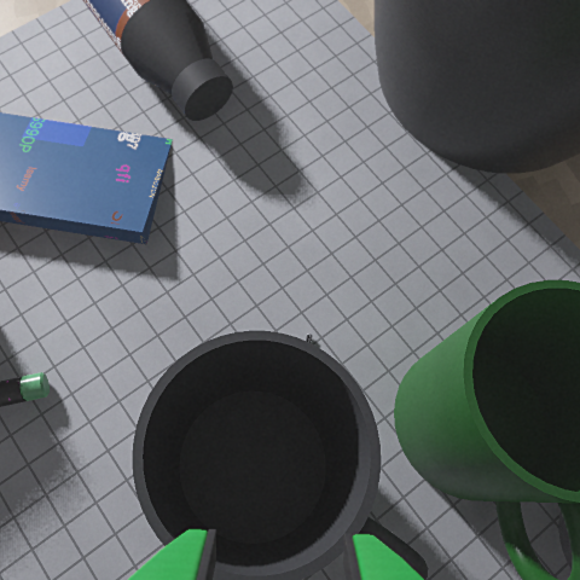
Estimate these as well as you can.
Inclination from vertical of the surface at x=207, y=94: 0°
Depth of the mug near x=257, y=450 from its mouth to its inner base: 0.09 meters
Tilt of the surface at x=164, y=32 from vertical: 67°
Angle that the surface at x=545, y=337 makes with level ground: 90°
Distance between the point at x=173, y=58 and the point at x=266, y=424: 0.19 meters
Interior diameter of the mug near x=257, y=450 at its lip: 0.07 meters
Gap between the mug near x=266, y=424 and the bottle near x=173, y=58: 0.14 meters
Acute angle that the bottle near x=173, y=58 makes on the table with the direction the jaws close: 54°
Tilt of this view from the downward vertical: 20°
